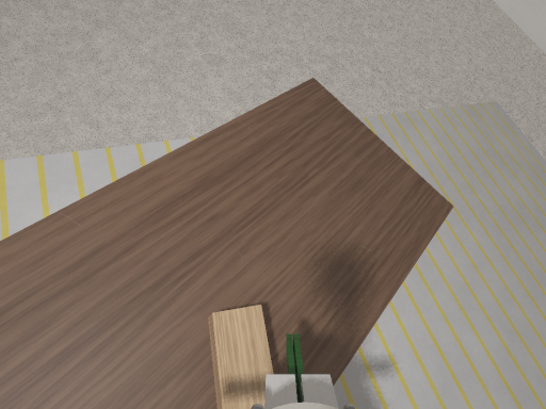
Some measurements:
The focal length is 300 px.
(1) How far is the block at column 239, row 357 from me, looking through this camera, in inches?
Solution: 8.3 inches
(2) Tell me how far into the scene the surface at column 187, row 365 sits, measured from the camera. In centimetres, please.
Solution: 22.5 centimetres
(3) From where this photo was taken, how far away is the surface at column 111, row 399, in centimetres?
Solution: 20.4 centimetres
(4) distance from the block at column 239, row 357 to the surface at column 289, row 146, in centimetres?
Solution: 23.5 centimetres
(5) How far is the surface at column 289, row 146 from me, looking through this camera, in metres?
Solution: 0.357 metres
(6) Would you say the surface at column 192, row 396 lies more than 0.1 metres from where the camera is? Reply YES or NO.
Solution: YES
